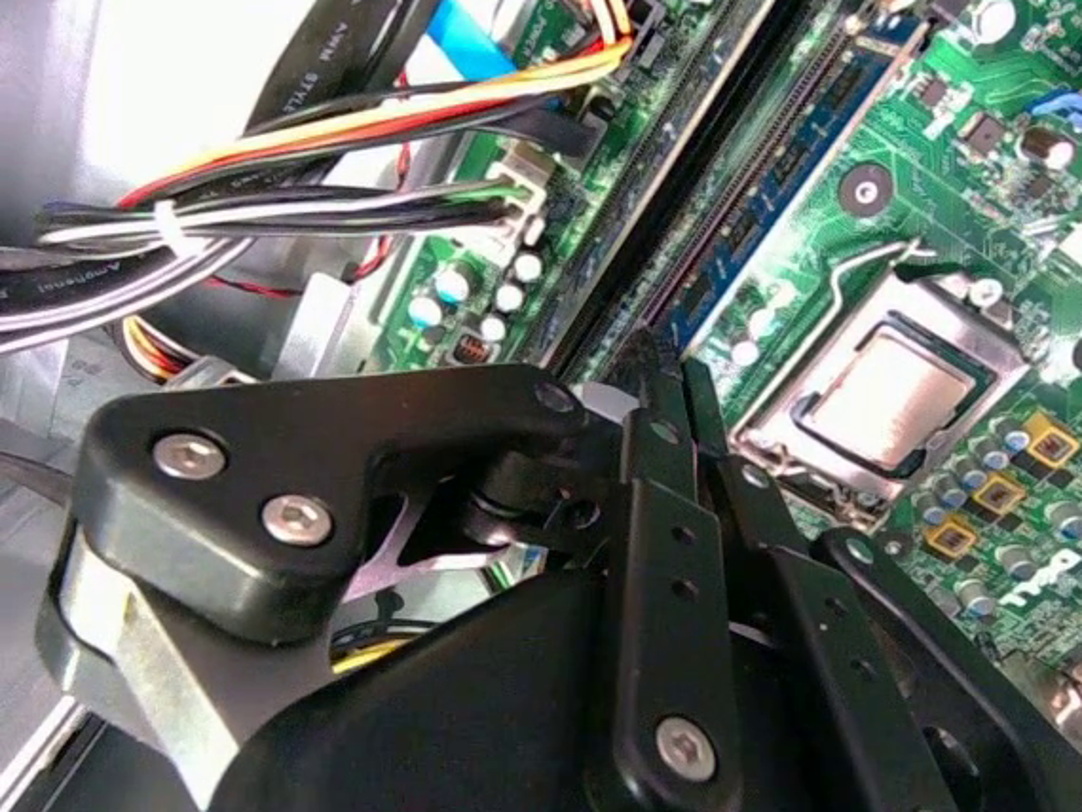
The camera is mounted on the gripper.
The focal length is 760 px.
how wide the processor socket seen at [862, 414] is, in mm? Best guess: 64 mm.
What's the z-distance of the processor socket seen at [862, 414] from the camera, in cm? 19.1 cm or so.
